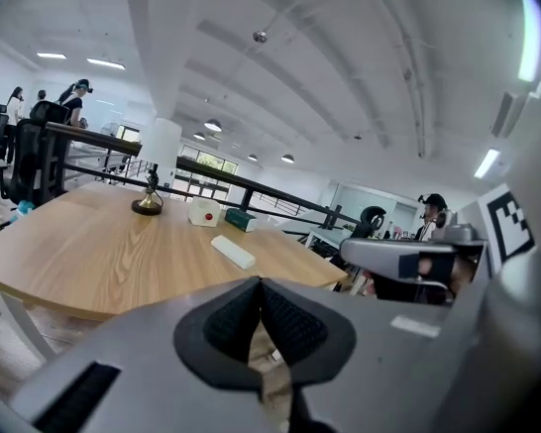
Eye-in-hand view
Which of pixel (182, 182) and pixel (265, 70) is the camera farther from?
pixel (182, 182)
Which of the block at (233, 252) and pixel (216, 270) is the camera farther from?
block at (233, 252)
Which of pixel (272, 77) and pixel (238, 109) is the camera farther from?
pixel (238, 109)
